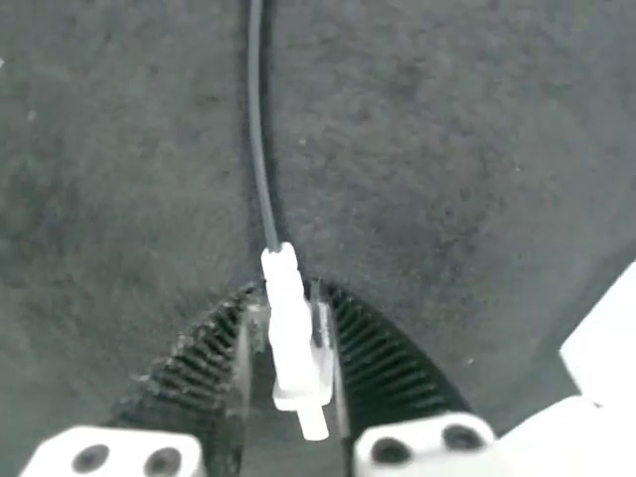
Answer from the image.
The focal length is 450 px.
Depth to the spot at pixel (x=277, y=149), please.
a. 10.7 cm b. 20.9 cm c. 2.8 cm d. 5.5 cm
a
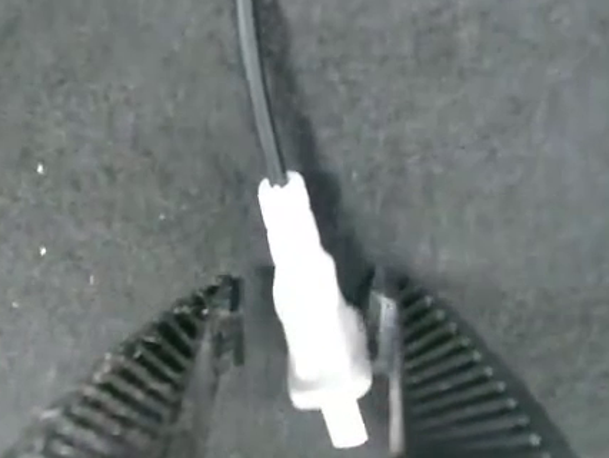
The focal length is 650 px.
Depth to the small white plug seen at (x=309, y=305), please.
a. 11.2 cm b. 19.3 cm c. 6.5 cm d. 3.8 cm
a
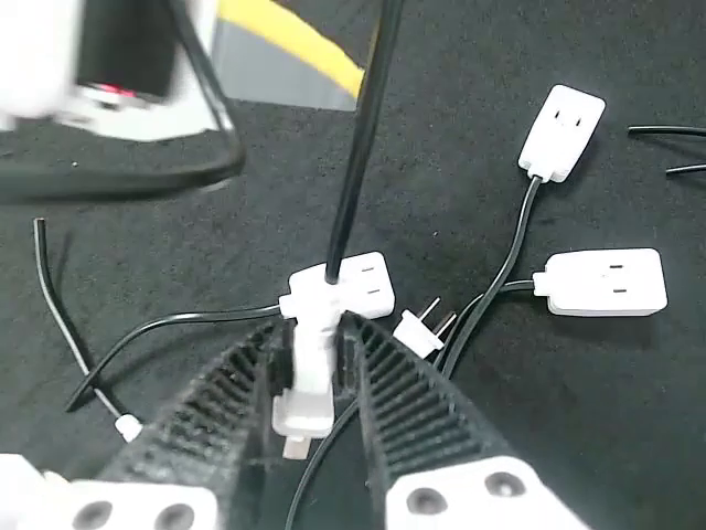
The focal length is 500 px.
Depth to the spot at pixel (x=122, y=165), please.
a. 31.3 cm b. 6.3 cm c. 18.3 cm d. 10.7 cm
a
